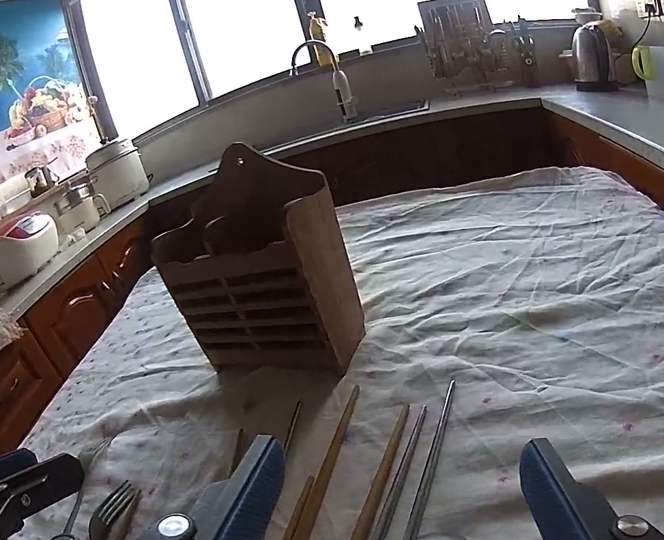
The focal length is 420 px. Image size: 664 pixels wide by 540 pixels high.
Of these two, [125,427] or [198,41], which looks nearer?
[125,427]

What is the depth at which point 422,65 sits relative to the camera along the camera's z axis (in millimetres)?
1606

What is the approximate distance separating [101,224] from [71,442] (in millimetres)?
1360

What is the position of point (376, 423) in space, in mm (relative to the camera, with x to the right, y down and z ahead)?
(28, 101, 265)

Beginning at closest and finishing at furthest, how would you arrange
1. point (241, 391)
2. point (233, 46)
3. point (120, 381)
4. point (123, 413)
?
1. point (241, 391)
2. point (123, 413)
3. point (120, 381)
4. point (233, 46)

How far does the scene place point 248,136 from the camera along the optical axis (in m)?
1.935

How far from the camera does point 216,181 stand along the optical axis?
35.6cm

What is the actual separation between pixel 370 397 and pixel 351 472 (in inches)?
2.58

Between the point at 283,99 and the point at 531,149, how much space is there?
1.142 m

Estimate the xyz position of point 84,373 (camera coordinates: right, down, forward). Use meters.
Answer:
(-0.341, 0.123, 0.488)

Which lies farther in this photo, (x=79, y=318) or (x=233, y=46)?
(x=233, y=46)

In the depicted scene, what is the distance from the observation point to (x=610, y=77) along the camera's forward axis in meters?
1.004

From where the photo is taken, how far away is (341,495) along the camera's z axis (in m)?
0.221

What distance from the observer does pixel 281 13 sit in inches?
70.64

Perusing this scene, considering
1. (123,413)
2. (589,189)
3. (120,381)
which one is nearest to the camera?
(123,413)

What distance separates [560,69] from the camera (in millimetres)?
1371

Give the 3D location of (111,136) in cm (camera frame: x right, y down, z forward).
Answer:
(-133.9, -83.3, 219.6)

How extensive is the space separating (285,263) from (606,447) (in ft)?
0.766

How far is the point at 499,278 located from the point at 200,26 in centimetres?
218.7

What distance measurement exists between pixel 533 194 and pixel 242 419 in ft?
1.473

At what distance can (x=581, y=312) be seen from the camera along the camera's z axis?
0.287 m

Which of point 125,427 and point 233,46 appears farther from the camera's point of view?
point 233,46

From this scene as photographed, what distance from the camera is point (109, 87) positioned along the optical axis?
209.6 centimetres
